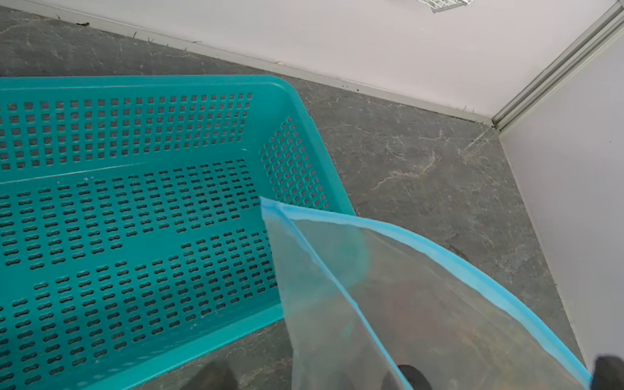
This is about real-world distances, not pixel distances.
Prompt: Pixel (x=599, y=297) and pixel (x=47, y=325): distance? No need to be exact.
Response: 80cm.

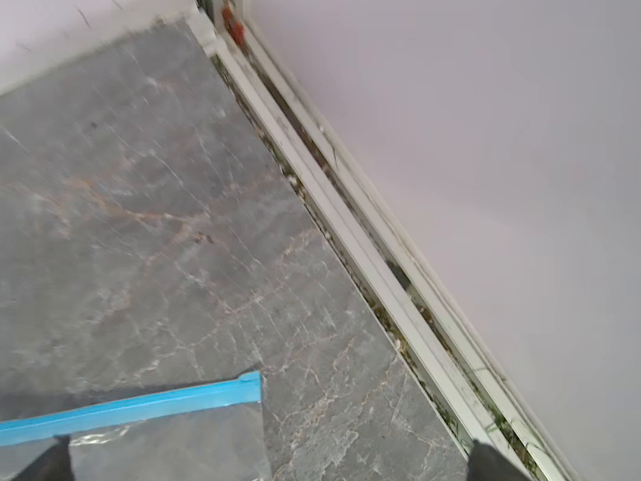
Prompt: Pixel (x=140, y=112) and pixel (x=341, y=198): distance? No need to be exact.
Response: 15cm.

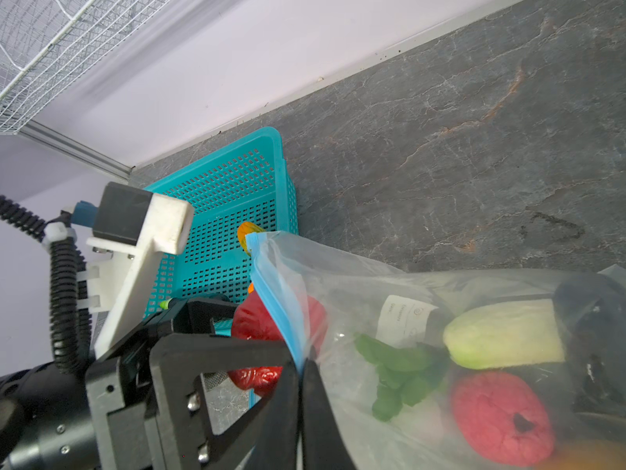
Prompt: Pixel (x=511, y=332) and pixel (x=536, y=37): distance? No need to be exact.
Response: 34cm.

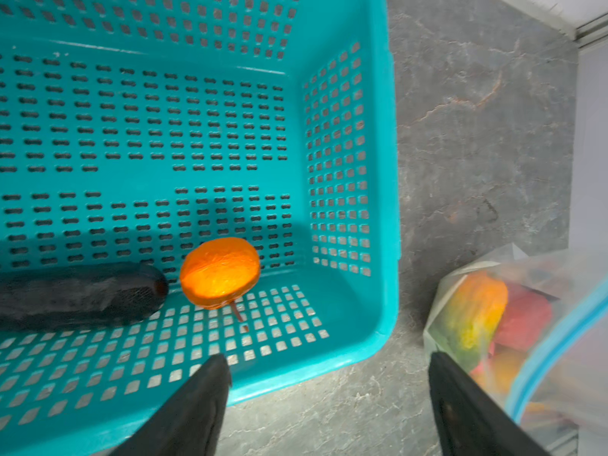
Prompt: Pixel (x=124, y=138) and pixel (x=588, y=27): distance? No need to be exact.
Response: 77cm.

